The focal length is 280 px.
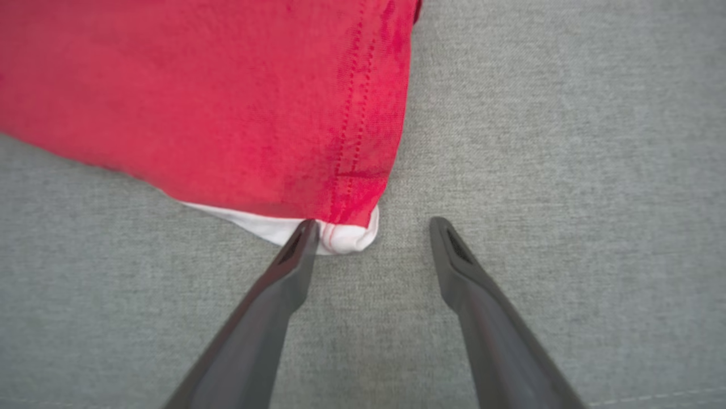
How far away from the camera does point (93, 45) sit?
0.357ft

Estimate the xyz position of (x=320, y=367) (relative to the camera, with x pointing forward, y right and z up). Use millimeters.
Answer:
(97, -14, -57)

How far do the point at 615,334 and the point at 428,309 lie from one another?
0.06m

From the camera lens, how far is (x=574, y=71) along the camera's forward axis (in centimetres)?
11.0

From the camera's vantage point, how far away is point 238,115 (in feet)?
0.35

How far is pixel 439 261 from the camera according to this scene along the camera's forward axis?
0.294 ft

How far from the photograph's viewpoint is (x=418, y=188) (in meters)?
0.10

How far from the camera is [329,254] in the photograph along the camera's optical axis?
103 millimetres

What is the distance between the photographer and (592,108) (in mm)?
106

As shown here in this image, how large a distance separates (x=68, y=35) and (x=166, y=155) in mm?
71

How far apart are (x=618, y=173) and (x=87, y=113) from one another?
204 mm

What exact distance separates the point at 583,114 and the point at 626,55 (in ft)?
0.12

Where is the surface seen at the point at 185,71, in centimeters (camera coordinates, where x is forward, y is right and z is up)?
(10.8, -6.9, 5.1)

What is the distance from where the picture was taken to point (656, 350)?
9.0 centimetres

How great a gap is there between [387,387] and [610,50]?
0.517ft

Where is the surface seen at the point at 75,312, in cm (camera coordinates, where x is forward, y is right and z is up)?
(10.6, -11.3, -4.3)

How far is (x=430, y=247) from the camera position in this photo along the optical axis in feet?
0.33

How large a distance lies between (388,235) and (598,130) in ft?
0.29
